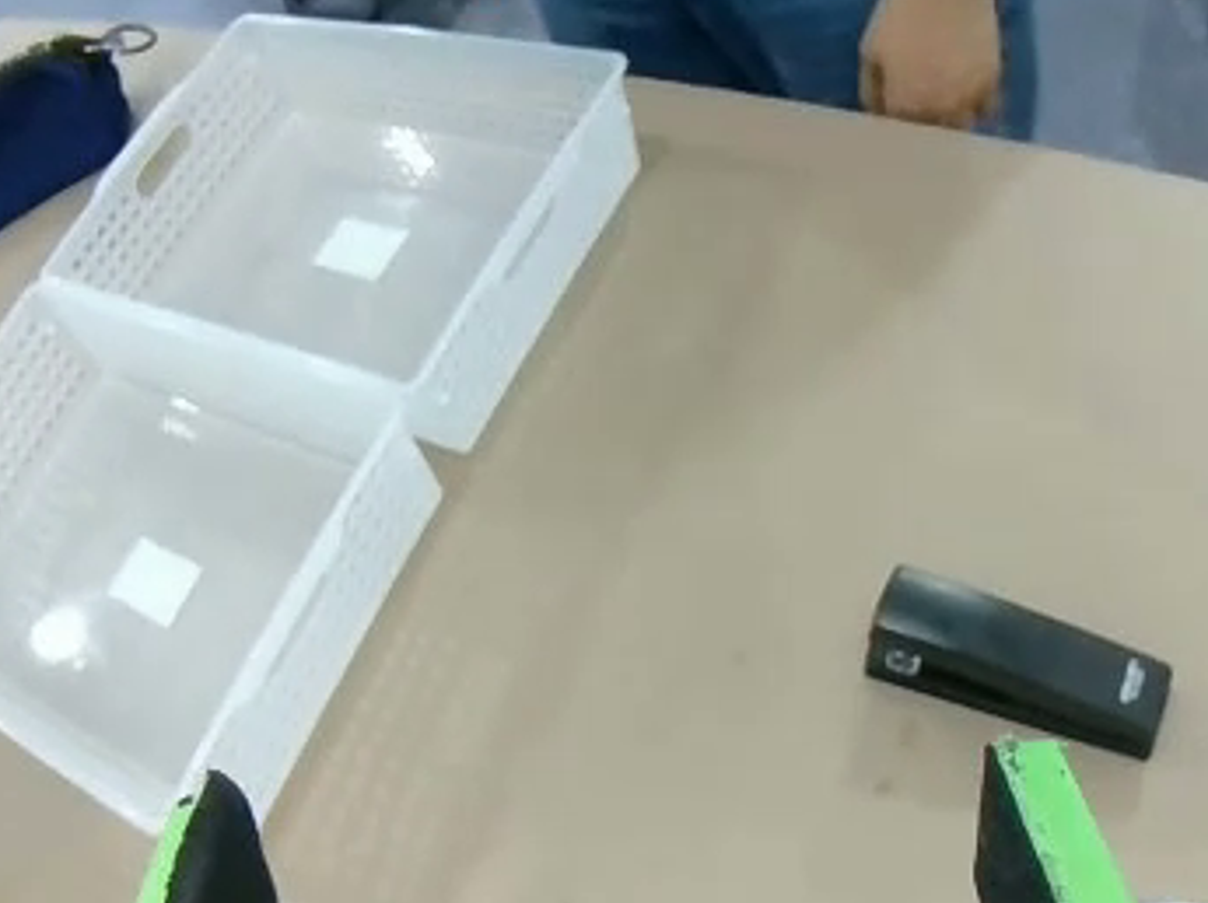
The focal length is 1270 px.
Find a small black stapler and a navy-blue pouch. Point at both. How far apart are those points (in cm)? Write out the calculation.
Small black stapler: pixel (961, 645), depth ≈ 45.4 cm
Navy-blue pouch: pixel (40, 120), depth ≈ 75.0 cm
Offset in the image plane ≈ 63.7 cm
Depth offset = 75.0 - 45.4 = 29.6 cm
Straight-line distance = √(offset in the image plane² + depth offset²) = √(63.7² + 29.6²) = 70.2 cm
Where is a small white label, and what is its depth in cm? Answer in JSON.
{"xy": [159, 575], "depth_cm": 60.3}
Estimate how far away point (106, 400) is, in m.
0.671
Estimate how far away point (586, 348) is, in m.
0.617
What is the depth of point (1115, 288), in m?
0.573
